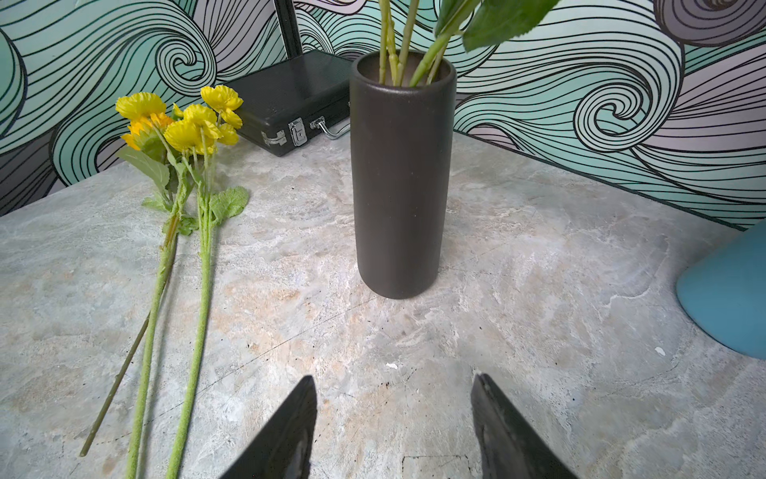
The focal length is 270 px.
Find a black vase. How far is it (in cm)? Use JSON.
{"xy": [402, 120], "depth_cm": 17.9}
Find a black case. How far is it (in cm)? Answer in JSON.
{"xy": [293, 92], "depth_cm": 52.5}
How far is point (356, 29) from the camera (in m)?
0.600
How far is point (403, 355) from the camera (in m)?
0.276
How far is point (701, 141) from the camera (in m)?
0.386
